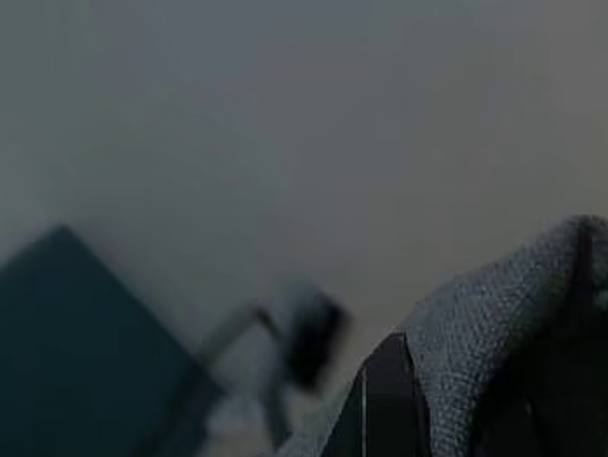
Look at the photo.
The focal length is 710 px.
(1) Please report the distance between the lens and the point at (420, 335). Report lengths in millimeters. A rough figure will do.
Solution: It's 91 mm away.
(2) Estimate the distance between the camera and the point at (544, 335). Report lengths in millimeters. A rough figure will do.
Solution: The depth is 91 mm.
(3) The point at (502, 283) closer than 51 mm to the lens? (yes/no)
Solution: no
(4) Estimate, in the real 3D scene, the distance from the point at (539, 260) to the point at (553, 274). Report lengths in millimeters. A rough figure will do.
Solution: The distance is about 3 mm.
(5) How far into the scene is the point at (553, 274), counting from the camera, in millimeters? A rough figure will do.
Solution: The camera is 90 mm from the point at (553, 274).
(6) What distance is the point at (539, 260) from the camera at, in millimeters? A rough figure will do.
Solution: I'd estimate 91 mm.
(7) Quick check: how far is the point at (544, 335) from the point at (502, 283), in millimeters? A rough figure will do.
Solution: Close to 10 mm.
